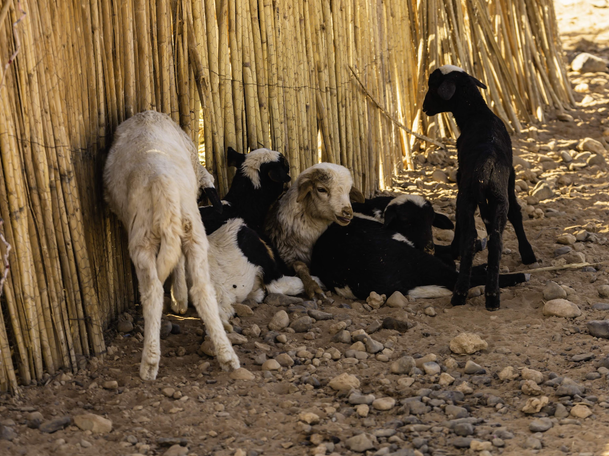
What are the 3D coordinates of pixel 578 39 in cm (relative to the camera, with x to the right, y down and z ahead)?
(401, -276, 1114)

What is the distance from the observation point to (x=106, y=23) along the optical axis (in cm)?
440

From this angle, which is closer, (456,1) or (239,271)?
(239,271)

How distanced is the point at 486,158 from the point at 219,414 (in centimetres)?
254

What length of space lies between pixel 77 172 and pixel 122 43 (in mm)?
807

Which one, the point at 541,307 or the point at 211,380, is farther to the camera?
the point at 541,307

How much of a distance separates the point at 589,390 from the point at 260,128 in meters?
2.96

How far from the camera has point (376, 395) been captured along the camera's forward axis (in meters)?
3.89

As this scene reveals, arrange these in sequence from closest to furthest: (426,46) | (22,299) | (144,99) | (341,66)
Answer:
(22,299), (144,99), (341,66), (426,46)

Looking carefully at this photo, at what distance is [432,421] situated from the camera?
3602mm

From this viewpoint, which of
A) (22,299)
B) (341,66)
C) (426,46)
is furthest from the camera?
(426,46)

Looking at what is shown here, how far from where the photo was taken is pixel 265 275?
205 inches

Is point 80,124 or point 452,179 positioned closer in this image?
point 80,124

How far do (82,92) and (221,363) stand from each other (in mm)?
1674

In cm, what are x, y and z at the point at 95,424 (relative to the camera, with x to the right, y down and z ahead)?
(-95, 89, 355)

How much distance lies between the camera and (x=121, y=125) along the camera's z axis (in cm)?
453

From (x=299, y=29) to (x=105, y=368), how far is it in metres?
2.95

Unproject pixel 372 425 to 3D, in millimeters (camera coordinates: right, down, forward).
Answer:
(317, 927, 3598)

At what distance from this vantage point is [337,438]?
3466 mm

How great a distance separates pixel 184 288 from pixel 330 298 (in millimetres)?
1230

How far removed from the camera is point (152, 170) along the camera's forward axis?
4.12 m

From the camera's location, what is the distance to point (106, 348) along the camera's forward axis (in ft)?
14.3

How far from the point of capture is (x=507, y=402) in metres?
3.76
